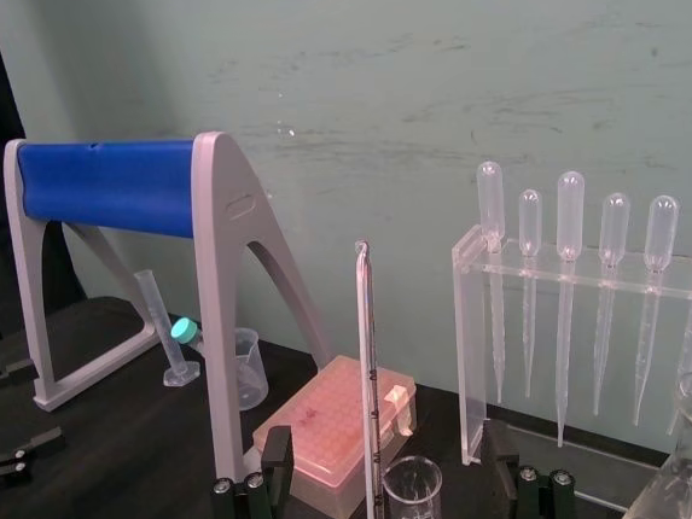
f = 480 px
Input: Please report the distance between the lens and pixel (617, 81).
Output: Approximately 49cm.
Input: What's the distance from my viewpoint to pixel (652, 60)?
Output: Estimated at 46cm.
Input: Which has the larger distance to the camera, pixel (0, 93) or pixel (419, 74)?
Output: Pixel (0, 93) is farther.
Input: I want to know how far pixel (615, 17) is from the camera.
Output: I'd estimate 47cm.
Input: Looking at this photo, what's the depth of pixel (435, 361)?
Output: Looks like 79cm.
